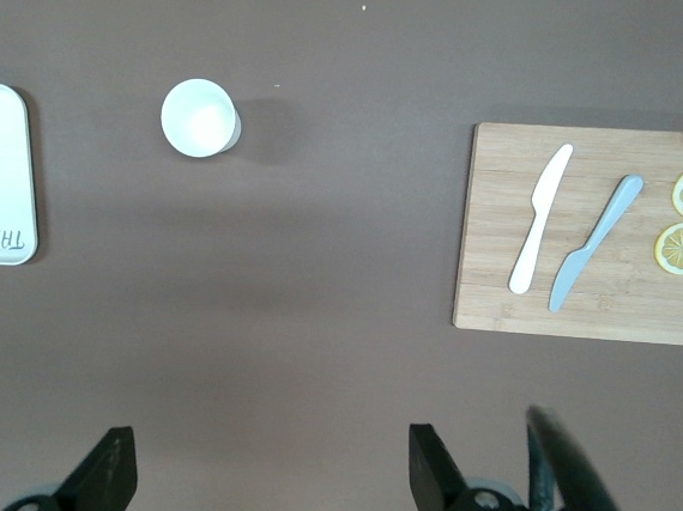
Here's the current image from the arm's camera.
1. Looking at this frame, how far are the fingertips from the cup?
Measured from the fingertips, the cup is 40.1 centimeters away.
